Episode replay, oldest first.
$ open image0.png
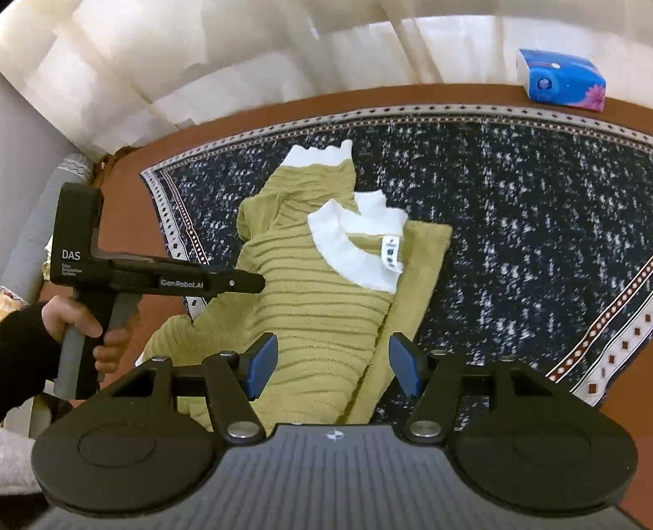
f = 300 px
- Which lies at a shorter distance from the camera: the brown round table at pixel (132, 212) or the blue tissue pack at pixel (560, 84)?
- The blue tissue pack is in front.
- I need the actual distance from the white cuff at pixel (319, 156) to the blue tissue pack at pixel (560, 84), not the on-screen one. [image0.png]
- Somewhere around 362 mm.
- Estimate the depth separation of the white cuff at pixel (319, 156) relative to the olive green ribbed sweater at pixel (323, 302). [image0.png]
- It's 137 mm deeper.
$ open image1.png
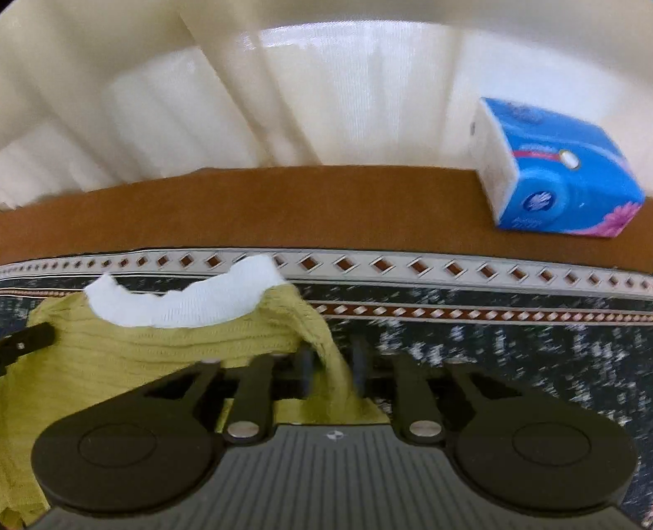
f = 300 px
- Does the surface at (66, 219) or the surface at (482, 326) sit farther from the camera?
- The surface at (66, 219), by depth.
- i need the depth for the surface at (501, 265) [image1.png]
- About 176 mm from the camera.
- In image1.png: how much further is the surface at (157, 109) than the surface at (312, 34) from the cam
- I'd say 45 mm.
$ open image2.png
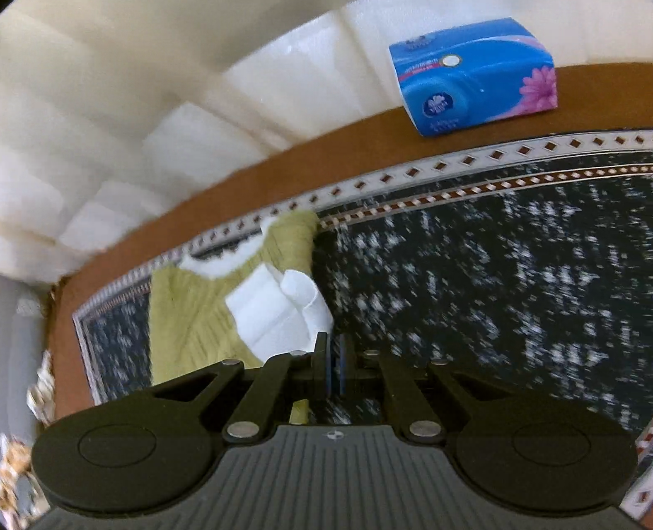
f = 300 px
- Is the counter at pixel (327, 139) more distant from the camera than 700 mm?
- no
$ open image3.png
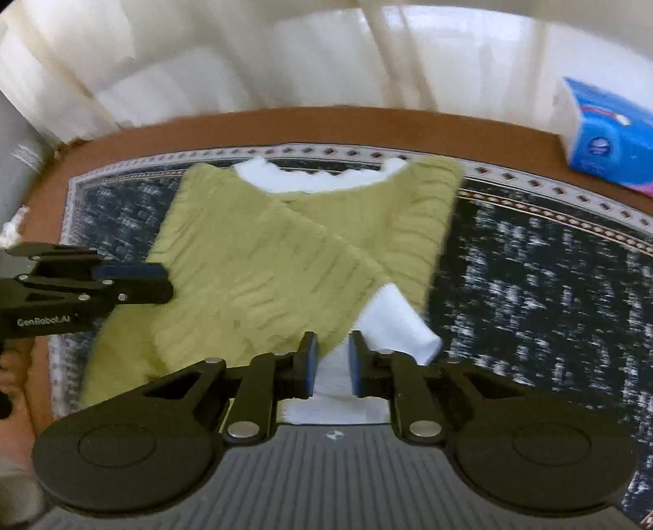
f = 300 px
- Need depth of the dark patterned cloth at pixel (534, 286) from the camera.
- 159 mm from the camera.
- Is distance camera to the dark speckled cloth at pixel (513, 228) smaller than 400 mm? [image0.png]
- yes
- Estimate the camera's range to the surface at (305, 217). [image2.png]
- Estimated at 254 mm.
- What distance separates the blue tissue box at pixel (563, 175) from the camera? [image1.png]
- The depth is 147 mm.
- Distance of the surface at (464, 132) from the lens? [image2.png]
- Approximately 219 mm.
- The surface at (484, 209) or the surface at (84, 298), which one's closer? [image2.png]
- I'd say the surface at (484, 209).
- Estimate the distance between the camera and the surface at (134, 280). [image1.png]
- The depth is 200 mm.
